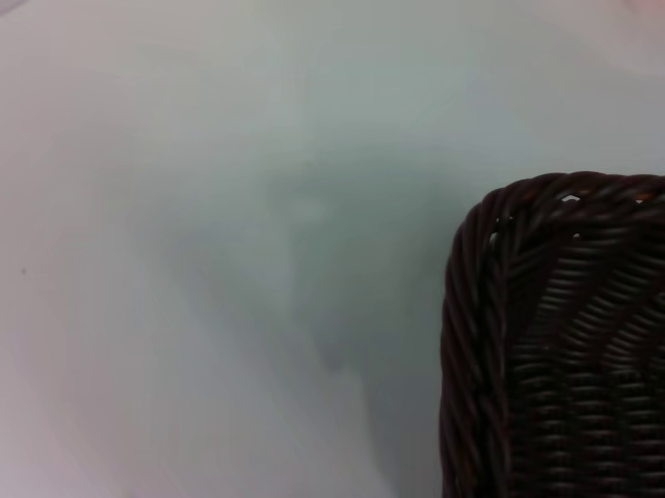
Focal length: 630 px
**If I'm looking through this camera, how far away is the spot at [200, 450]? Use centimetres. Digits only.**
26.9

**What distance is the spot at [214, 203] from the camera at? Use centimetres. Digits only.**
31.4

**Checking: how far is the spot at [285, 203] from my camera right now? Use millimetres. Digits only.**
316

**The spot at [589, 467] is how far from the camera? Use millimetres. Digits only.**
266

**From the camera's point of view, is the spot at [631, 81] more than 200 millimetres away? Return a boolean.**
True

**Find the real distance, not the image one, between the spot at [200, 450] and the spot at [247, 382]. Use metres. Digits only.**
0.034

